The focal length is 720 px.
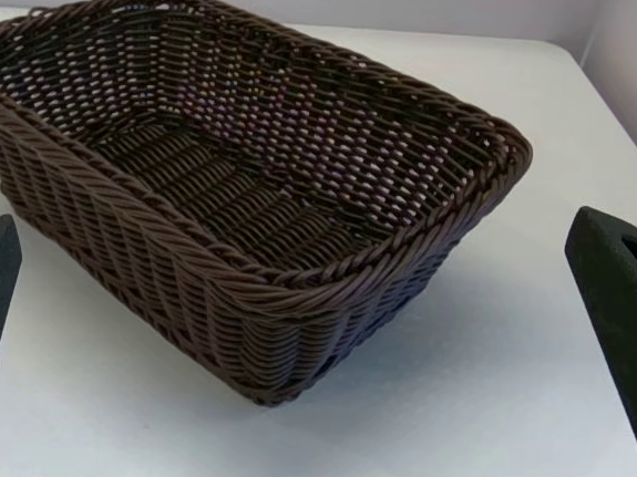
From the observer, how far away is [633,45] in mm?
751

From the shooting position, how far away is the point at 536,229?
55.3cm

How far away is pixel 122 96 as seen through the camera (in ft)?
1.81

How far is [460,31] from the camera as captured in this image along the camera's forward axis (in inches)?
32.02

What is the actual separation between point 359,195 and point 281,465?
0.22 meters

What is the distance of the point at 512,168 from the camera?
0.41m

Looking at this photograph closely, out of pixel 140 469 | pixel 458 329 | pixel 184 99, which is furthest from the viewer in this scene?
pixel 184 99

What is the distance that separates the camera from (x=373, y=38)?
77.6 cm

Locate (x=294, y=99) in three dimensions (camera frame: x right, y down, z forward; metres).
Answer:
(-0.019, -0.098, 0.520)

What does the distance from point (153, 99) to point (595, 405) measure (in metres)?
0.39

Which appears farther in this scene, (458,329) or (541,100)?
(541,100)

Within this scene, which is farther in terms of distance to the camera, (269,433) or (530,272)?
(530,272)

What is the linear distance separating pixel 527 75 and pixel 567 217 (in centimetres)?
25.0

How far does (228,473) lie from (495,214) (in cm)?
31.0

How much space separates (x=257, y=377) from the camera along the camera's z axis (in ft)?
1.14

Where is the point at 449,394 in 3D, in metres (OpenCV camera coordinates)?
(0.069, 0.085, 0.402)

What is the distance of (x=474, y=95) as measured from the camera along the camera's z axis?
0.70 metres

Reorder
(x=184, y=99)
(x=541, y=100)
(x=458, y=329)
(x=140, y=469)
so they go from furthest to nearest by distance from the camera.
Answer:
1. (x=541, y=100)
2. (x=184, y=99)
3. (x=458, y=329)
4. (x=140, y=469)

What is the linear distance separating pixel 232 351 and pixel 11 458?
11.6cm

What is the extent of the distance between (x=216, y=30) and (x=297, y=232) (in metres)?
0.18

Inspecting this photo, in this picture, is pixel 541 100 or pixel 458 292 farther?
pixel 541 100

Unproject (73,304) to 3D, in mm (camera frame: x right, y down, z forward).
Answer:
(-140, 38, 394)

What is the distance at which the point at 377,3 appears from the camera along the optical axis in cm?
78.0
